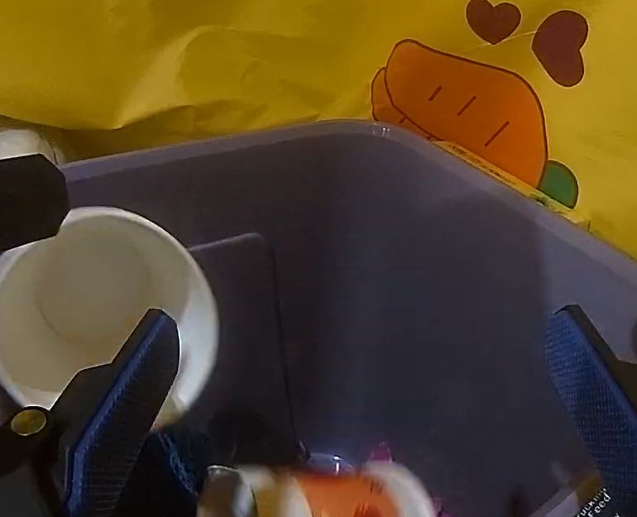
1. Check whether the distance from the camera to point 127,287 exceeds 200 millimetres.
No
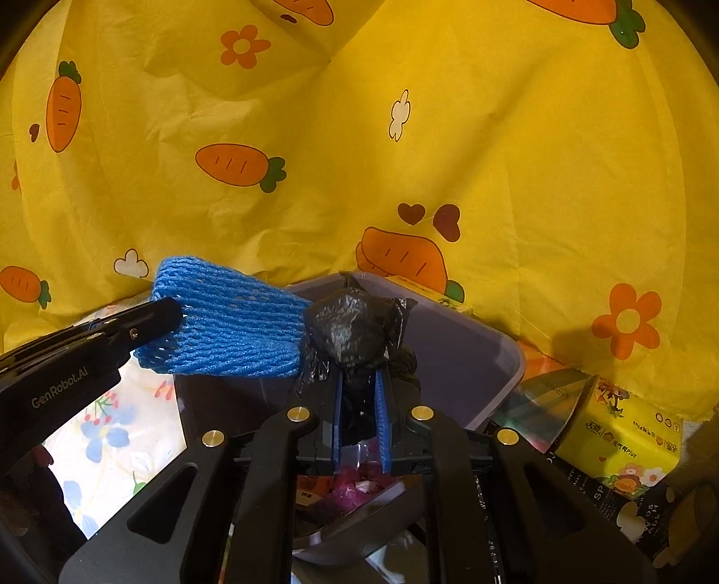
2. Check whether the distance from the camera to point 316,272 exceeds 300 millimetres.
Yes
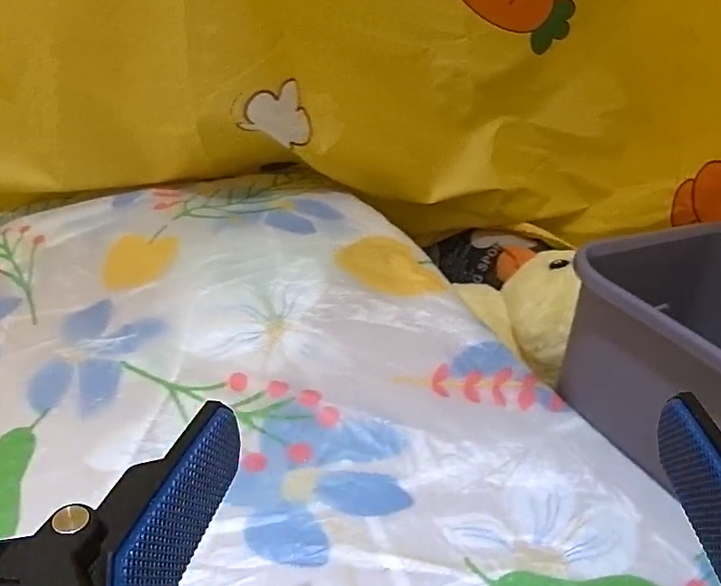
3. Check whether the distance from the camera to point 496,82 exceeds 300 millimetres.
Yes
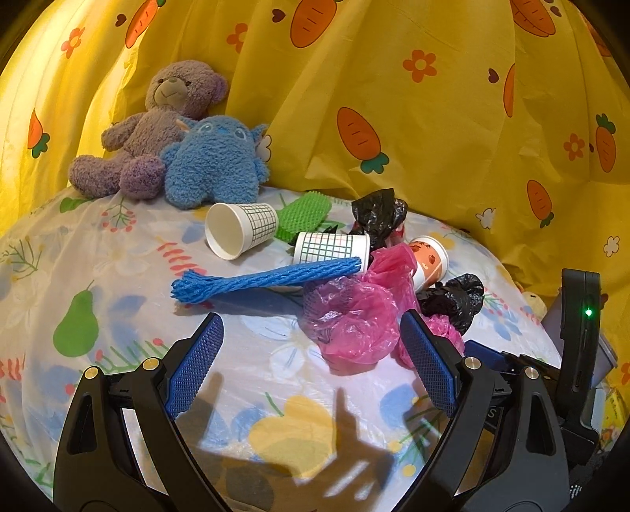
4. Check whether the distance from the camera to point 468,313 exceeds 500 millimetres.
No
